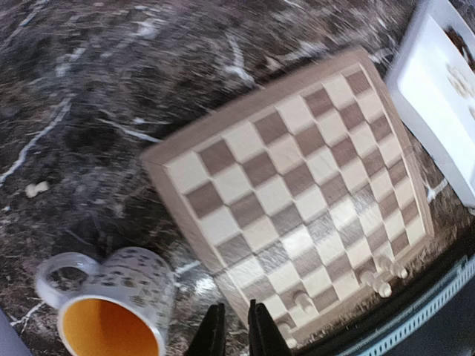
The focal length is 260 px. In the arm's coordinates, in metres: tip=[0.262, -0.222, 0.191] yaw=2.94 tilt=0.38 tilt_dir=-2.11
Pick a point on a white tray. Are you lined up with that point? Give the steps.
White tray: pixel (433, 110)
Going straight down, the gripper lands at: (214, 225)
Gap right in the image ≈ 0.327 m
Gap up in the image ≈ 0.140 m
Image right, in the arm's axes = (cos(yaw), sin(yaw)) = (cos(2.94), sin(2.94)) = (-0.980, 0.200)
Image up, in the arm's axes = (-sin(yaw), cos(yaw)) = (-0.200, -0.980)
Move = gap right * image right + gap up * image up = 0.327 * (-0.980, 0.200) + 0.140 * (-0.200, -0.980) = (-0.348, -0.072) m
Target = tip + move = (0.262, -0.222) + (-0.348, -0.072) = (-0.086, -0.294) m
Distance to move = sqrt((-0.348)^2 + (-0.072)^2) = 0.355 m
Lined up (within 0.02 m)? 0.355 >= 0.02, so no
